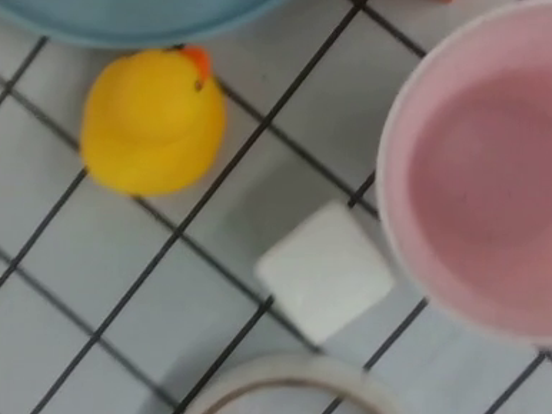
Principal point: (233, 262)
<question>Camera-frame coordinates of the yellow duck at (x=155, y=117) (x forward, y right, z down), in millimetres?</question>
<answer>263, -23, -44</answer>
